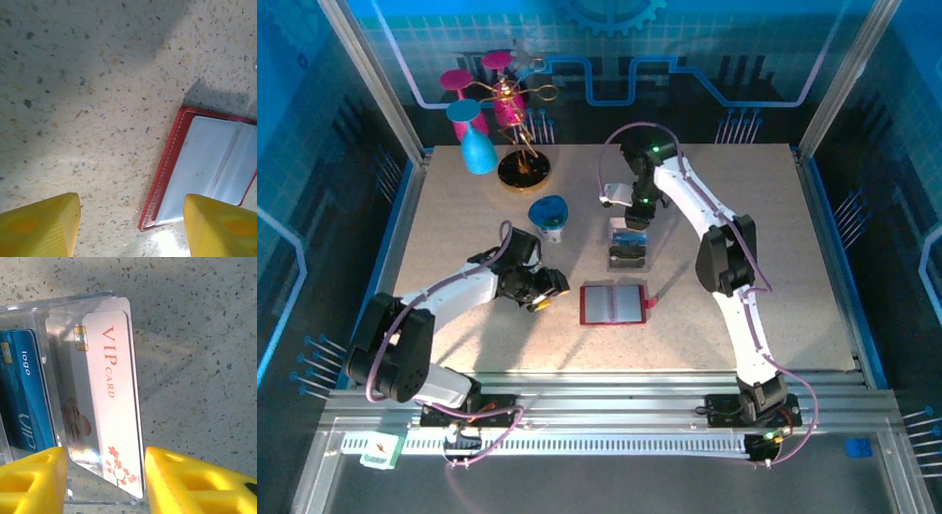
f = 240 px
tcp to the glossy blue card at <22, 391> along the approach axis, how far
[A] 0.019 m
[B] 0.035 m
[C] 0.065 m
B

How far does the pinkish VIP card at <110, 404> sit from the gripper fingertips?
[A] 0.005 m
[B] 0.010 m
[C] 0.022 m
[D] 0.002 m
C

how far left or right do the fingers have to go to be in line with the glossy blue card at <22, 391>
[A] 0.042 m to the left
[B] 0.042 m to the right
A

how far is the credit cards at <89, 380> away from the gripper tips
[A] 0.154 m
[B] 0.033 m
[C] 0.016 m
[D] 0.072 m
B

Relative to the claw's center line in the wrist camera, how far up or down is the glossy blue card at <22, 391>?
0.009 m up

